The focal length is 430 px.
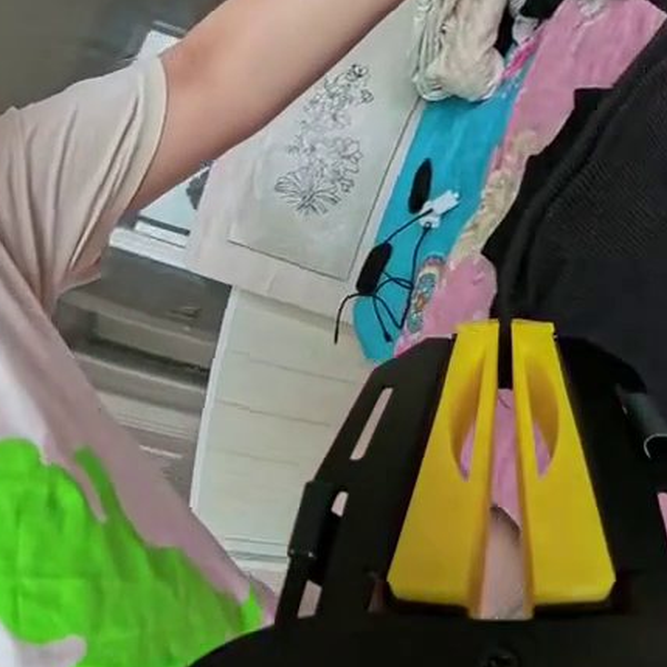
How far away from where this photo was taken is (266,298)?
1220 millimetres

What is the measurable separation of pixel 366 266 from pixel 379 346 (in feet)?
0.731

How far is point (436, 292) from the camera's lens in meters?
0.676

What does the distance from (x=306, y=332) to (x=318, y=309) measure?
12.8 centimetres

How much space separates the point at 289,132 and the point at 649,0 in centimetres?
84.7

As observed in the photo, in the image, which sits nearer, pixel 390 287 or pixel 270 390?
pixel 390 287

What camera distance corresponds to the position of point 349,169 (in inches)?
41.63

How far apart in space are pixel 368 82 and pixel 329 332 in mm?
678

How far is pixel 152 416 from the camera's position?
2.199 m

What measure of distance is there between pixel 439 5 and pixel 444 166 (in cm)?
33.6

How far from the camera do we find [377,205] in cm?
107.9

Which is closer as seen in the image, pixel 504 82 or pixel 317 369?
pixel 504 82

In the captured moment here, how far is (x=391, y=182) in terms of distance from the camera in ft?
3.492

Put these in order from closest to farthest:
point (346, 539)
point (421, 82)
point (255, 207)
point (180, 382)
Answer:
1. point (346, 539)
2. point (421, 82)
3. point (255, 207)
4. point (180, 382)

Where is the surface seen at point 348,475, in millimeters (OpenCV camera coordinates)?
(2, 26, 80)

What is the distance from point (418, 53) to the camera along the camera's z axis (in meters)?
0.808

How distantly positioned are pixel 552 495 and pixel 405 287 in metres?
0.795

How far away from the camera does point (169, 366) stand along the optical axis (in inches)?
103.20

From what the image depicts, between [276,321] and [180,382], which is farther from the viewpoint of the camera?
[180,382]

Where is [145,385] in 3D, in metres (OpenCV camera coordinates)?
(-1.050, 0.275, 2.379)

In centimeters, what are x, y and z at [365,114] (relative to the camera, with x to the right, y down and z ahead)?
(5.0, -54.3, 102.2)

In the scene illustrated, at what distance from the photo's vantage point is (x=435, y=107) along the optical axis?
3.159 ft

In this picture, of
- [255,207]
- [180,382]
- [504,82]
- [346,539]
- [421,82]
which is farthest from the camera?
[180,382]
